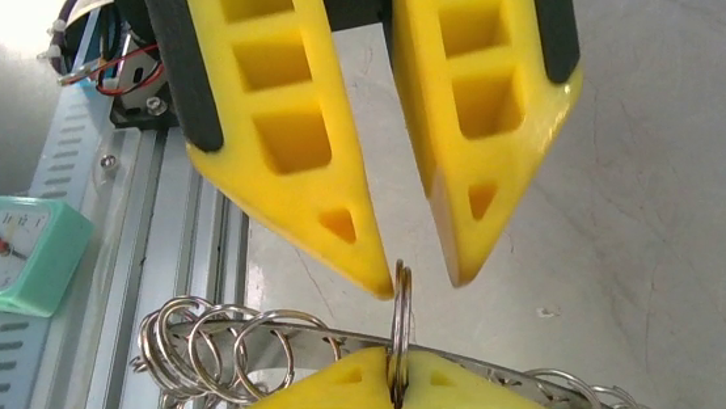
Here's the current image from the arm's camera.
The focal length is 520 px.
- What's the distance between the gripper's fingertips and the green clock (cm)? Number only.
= 27.4
